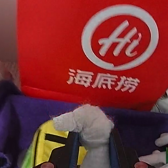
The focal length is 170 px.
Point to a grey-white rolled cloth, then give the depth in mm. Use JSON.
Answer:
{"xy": [92, 164], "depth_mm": 112}

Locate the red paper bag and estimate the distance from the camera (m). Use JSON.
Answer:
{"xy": [110, 14], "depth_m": 0.155}

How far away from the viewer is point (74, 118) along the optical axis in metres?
0.130

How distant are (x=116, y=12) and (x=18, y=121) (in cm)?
19.3

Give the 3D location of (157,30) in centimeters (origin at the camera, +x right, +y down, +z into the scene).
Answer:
(7.9, -5.9, 16.8)

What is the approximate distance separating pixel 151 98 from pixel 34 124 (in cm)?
18.5

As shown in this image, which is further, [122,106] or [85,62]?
[122,106]

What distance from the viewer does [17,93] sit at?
0.792ft

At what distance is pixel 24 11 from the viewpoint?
0.152 m

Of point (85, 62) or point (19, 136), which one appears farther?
point (19, 136)

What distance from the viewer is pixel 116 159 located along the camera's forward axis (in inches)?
3.25

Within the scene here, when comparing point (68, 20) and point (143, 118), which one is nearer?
point (68, 20)

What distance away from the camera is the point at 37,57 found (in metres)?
0.196

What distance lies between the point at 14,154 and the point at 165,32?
0.236 meters

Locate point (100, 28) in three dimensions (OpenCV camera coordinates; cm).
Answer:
(1.6, -5.6, 16.7)

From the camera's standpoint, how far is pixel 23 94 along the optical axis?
0.809ft

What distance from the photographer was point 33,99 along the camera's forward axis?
24.4 cm

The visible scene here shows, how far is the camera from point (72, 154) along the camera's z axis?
0.087 meters

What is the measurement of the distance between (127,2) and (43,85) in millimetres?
152
